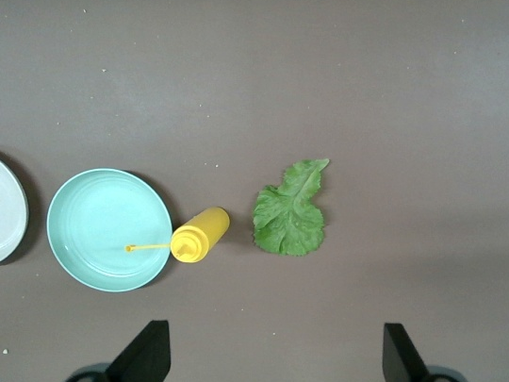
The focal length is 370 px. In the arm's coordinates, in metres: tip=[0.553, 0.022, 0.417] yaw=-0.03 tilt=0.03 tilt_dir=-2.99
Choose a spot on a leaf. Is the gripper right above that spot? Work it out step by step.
Leaf: at (287, 223)
Going straight down, the gripper lands at: (302, 205)
Gap right in the picture ≈ -0.023 m
Gap up in the picture ≈ -0.029 m
Picture right, in the arm's axes = (cos(yaw), sin(yaw)) = (cos(-0.03), sin(-0.03)) = (1.000, -0.030)
Picture up, in the arm's axes = (-sin(yaw), cos(yaw)) = (0.030, 1.000)
Move = gap right × picture right + gap up × picture up = -0.023 × (1.000, -0.030) + (-0.029) × (0.030, 1.000) = (-0.024, -0.028) m
Goal = tip + move = (0.553, 0.022) + (-0.024, -0.028) = (0.529, -0.006) m
Length of the move = √((-0.024)² + (-0.028)²) = 0.037 m
Lined up (within 0.02 m)? 0.037 ≥ 0.02, so no
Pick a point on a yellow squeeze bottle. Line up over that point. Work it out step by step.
Yellow squeeze bottle: at (193, 239)
Going straight down, the gripper lands at: (302, 205)
Gap right in the picture ≈ -0.127 m
Gap up in the picture ≈ -0.021 m
Picture right, in the arm's axes = (cos(yaw), sin(yaw)) = (cos(-0.03), sin(-0.03)) = (1.000, -0.030)
Picture up, in the arm's axes = (-sin(yaw), cos(yaw)) = (0.030, 1.000)
Move = gap right × picture right + gap up × picture up = -0.127 × (1.000, -0.030) + (-0.021) × (0.030, 1.000) = (-0.128, -0.017) m
Goal = tip + move = (0.553, 0.022) + (-0.128, -0.017) = (0.425, 0.005) m
Length of the move = √((-0.128)² + (-0.017)²) = 0.129 m
Lined up to begin with (within 0.02 m)? 0.129 ≥ 0.02, so no
